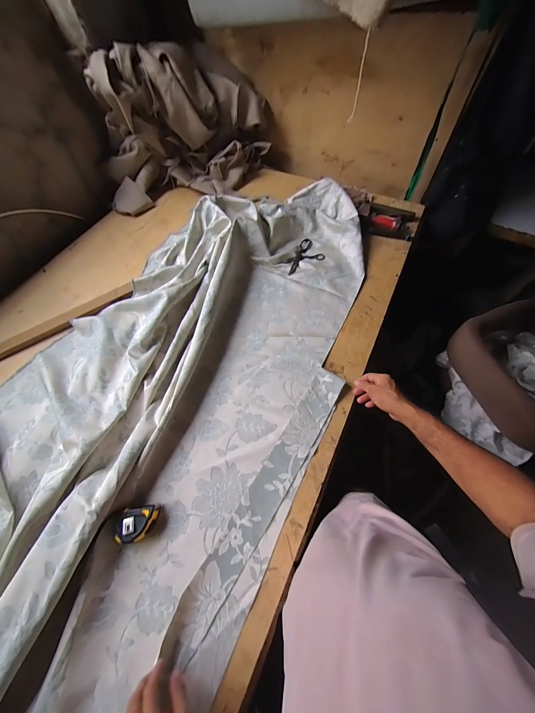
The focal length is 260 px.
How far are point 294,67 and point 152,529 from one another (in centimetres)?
158.8

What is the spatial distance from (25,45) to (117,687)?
66.86 inches

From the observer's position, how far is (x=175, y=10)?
954 mm

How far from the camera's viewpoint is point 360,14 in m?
0.628

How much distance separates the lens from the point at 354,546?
41.1 centimetres

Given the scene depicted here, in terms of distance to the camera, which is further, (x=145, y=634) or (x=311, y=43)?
(x=311, y=43)

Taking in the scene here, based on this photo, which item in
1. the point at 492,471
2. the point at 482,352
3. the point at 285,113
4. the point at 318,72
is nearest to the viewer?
the point at 492,471

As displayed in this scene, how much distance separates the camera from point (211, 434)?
0.670 metres

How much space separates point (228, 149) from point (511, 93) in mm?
992

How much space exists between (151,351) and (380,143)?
1.208m

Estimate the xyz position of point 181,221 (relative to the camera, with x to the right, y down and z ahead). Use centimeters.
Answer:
(-35.9, -56.5, 106.8)

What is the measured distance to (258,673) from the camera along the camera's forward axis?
0.472 meters

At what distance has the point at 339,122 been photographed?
1044 mm

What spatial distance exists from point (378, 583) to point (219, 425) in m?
0.475

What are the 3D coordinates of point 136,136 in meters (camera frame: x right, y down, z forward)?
(-0.508, -0.855, 0.996)

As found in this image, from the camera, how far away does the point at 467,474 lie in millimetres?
406

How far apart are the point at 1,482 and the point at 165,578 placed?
45.2 centimetres

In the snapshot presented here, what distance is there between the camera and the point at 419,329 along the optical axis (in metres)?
1.485

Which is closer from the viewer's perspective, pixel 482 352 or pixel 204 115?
pixel 482 352

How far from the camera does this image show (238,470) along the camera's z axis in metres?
0.630

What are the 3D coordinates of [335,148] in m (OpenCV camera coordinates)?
(0.300, -0.914, 1.126)

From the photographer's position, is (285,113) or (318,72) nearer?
(318,72)

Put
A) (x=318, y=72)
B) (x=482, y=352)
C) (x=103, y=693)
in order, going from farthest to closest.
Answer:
1. (x=318, y=72)
2. (x=482, y=352)
3. (x=103, y=693)
